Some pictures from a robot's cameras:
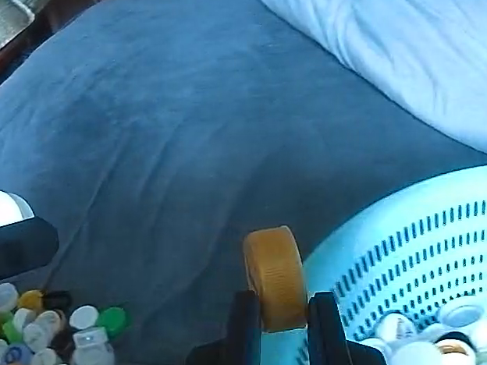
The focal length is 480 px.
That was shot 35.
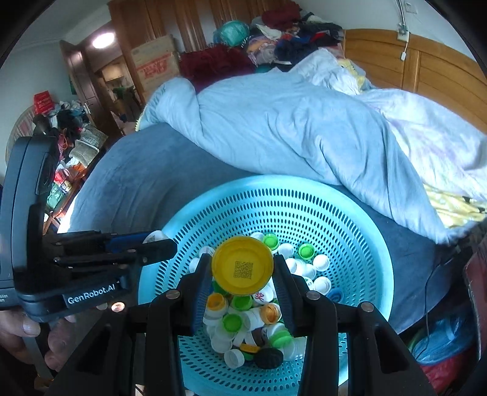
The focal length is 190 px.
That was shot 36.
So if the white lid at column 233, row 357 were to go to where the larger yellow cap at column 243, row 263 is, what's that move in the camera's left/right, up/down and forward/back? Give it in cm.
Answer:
right 1.0cm, then up 16.9cm, then back 8.3cm
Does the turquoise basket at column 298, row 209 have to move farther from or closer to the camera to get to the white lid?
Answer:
closer
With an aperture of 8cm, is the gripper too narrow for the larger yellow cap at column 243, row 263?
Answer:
nope
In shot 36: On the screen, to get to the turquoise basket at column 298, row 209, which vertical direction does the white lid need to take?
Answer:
up
